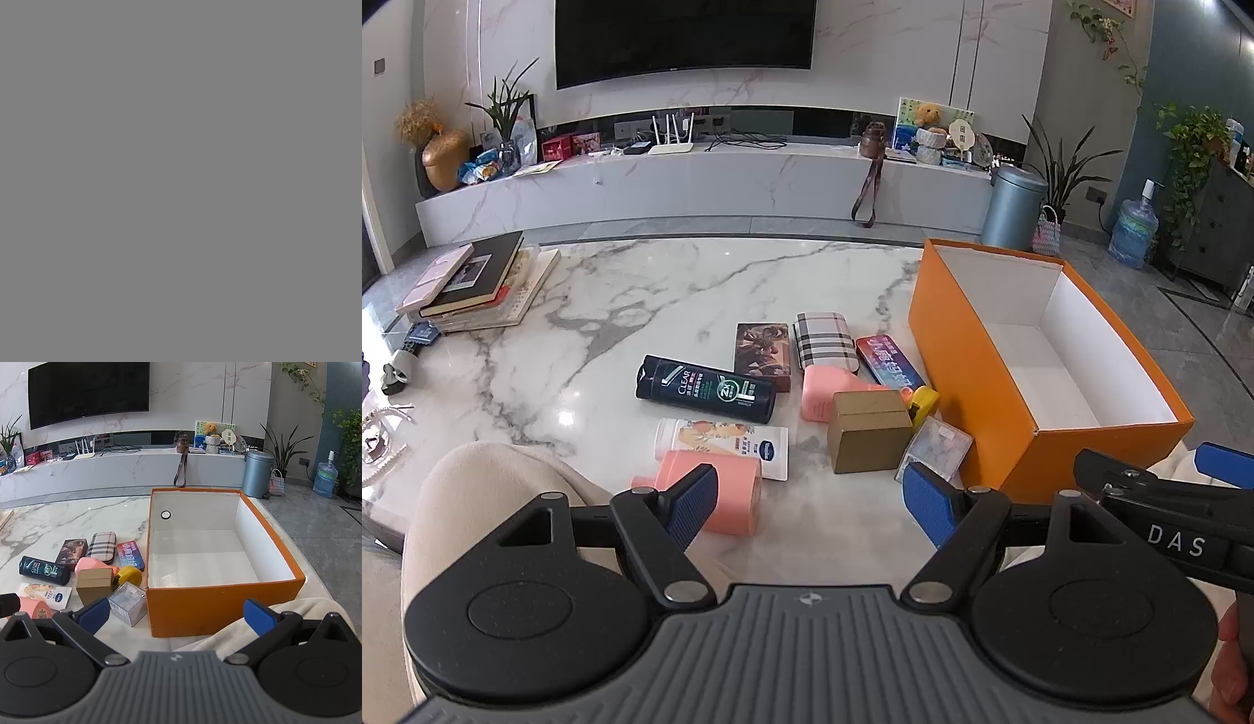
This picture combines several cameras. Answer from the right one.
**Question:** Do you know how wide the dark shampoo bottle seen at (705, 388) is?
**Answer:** Looks like 40 mm.

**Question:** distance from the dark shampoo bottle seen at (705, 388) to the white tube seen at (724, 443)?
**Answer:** Just about 60 mm.

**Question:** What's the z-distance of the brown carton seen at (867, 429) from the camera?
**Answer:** Roughly 309 mm.

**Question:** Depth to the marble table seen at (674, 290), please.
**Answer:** It's about 535 mm away.

